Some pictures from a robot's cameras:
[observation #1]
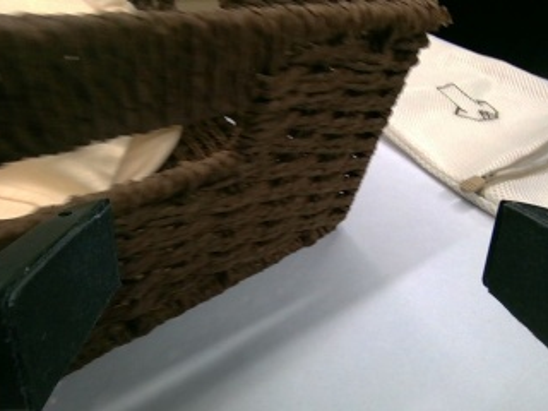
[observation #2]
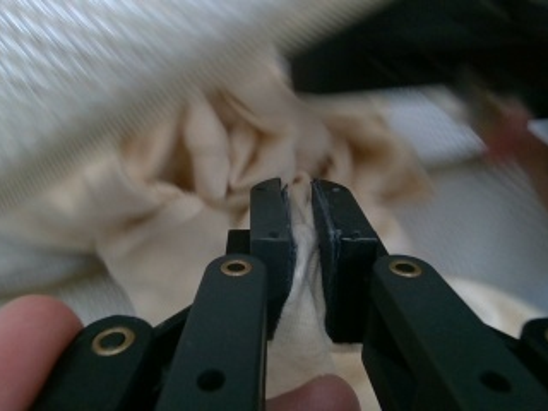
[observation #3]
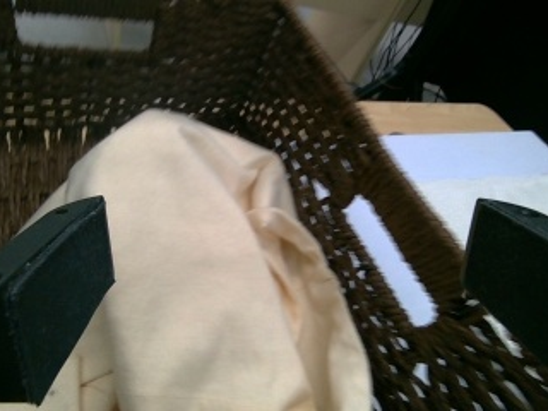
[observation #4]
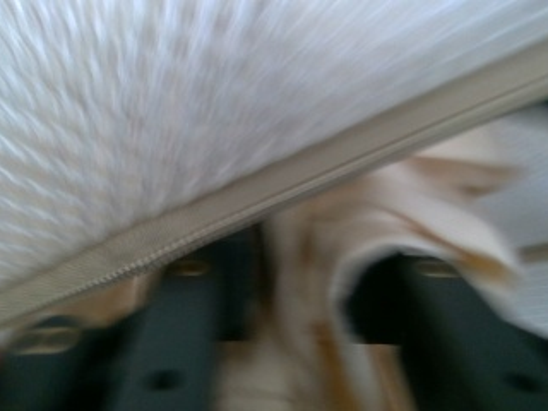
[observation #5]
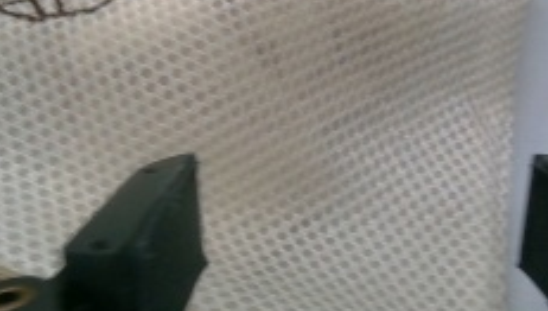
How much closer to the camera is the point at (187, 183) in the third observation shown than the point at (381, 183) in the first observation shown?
7.6cm
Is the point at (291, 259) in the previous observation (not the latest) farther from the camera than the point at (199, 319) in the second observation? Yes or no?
yes
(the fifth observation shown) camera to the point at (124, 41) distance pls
16.1cm
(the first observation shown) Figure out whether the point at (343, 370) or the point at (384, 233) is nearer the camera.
the point at (343, 370)
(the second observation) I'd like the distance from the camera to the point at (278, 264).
8.2cm
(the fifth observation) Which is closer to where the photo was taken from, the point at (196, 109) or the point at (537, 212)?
the point at (537, 212)
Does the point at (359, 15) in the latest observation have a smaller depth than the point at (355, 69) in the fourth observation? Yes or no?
no
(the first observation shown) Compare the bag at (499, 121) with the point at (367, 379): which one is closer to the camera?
the point at (367, 379)
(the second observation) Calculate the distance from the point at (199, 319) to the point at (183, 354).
0.8cm
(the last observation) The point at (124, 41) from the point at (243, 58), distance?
3.5cm
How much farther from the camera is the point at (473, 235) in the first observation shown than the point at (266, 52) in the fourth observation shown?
16.9cm
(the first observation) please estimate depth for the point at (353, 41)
13.5cm
